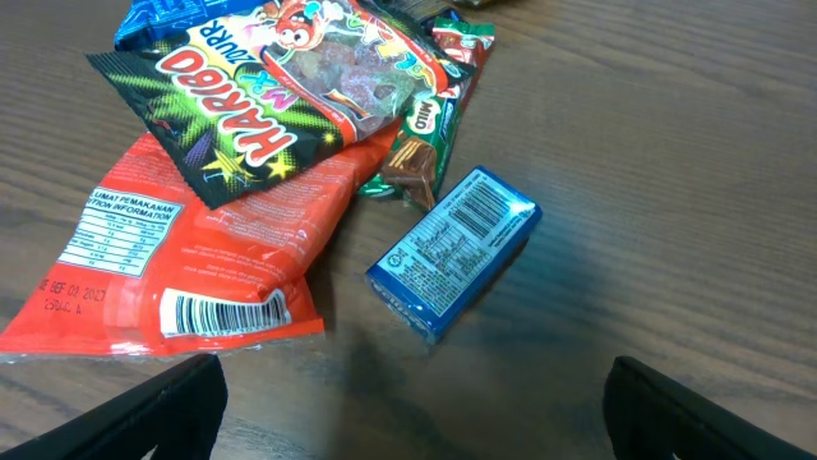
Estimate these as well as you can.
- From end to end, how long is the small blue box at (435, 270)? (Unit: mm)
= 77
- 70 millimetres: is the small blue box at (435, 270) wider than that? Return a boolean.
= false
